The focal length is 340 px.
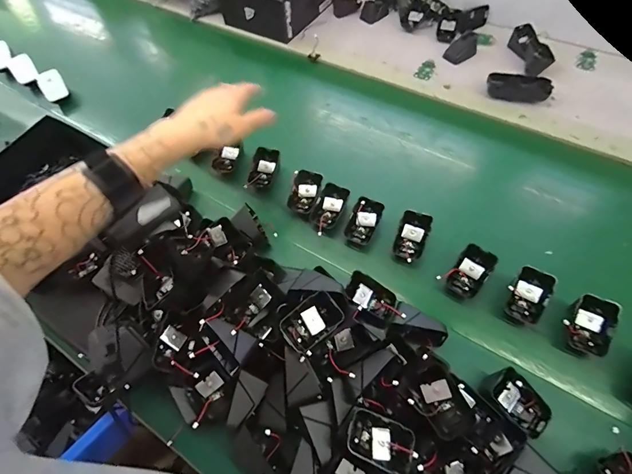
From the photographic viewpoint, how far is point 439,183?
566mm

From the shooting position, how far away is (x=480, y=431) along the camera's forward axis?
1.162 feet

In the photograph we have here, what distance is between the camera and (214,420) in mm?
386

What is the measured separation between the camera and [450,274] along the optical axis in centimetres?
45.1

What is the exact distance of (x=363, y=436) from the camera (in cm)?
35.5

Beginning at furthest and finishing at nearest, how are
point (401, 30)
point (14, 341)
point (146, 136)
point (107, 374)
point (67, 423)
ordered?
1. point (401, 30)
2. point (67, 423)
3. point (107, 374)
4. point (146, 136)
5. point (14, 341)

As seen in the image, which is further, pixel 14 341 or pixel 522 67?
pixel 522 67

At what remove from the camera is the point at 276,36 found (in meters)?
0.759

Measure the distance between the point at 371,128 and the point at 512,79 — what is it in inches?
11.19

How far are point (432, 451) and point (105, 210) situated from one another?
0.409 meters

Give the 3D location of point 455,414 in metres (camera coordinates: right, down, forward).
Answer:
(0.148, 0.189, 0.356)

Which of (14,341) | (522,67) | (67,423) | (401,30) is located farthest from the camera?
(401,30)

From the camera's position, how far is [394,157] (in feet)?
1.975

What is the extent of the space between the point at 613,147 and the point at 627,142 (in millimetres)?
23

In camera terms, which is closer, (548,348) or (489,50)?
(548,348)

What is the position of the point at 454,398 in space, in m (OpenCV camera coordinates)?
(0.148, 0.173, 0.358)

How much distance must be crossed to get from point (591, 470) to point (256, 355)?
37.5 centimetres

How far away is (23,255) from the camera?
0.280m

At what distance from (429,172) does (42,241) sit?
1.738ft

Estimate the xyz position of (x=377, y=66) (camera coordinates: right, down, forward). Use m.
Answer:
(0.131, -0.362, 0.713)

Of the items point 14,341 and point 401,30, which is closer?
point 14,341

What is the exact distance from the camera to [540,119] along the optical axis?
2.014 feet

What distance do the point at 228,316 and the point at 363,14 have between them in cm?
78.4
